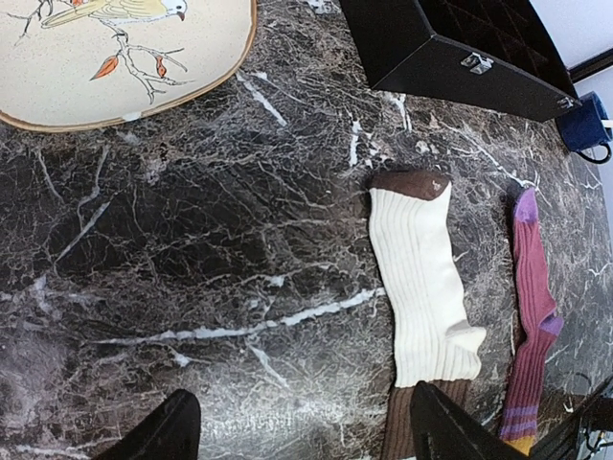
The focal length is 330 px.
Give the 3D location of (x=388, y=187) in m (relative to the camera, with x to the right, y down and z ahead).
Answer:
(0.061, -0.030, 0.217)

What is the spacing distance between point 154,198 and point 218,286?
61 millimetres

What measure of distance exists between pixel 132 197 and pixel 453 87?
27.4 cm

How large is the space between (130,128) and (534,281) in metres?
0.398

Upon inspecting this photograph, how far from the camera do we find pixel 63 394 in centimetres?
13.2

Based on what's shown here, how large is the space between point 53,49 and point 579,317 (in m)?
0.662

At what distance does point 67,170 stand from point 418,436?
20.6 cm

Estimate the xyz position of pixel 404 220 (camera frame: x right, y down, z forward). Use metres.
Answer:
(0.077, -0.008, 0.230)

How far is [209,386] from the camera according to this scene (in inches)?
6.51

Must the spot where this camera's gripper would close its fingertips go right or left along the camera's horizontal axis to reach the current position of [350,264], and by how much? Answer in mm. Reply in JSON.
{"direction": "right", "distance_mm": 32}

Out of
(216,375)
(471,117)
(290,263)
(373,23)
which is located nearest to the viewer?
(216,375)

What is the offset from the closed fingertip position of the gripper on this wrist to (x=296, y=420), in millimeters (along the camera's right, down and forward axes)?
(-3, 64, 90)

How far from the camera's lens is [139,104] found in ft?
0.511

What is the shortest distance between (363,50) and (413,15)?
0.064 metres

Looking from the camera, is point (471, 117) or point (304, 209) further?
point (471, 117)

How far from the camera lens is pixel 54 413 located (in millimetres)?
127

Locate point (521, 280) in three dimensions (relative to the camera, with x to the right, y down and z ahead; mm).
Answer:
(230, 51, 284)

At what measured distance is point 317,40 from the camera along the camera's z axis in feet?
0.779

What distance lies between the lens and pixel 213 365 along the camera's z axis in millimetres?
168

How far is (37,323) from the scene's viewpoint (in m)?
0.134

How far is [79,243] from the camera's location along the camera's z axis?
151mm

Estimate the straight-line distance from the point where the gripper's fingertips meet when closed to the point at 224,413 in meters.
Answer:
0.101

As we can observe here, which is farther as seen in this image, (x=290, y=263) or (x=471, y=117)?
(x=471, y=117)

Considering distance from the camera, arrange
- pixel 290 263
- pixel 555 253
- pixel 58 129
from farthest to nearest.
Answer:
pixel 555 253
pixel 290 263
pixel 58 129

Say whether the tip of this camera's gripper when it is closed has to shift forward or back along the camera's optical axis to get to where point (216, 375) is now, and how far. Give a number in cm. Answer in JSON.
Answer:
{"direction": "forward", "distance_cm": 7.8}

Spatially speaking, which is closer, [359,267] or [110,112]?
[110,112]

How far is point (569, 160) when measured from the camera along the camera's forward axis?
420mm
